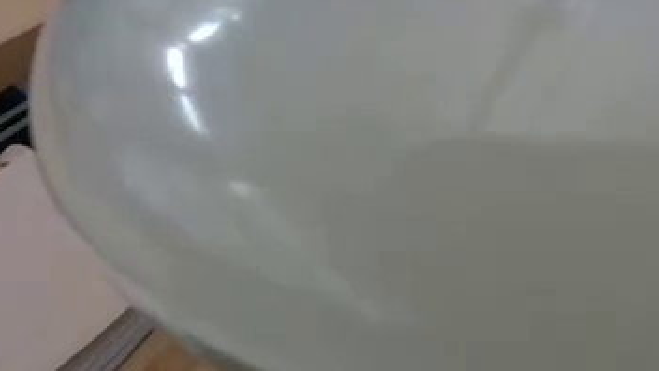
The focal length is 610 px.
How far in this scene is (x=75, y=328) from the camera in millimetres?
241

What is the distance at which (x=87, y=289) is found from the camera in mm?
256

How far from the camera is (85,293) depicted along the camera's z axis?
255mm

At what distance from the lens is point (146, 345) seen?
0.25m

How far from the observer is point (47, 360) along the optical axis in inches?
9.10

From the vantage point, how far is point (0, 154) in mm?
328
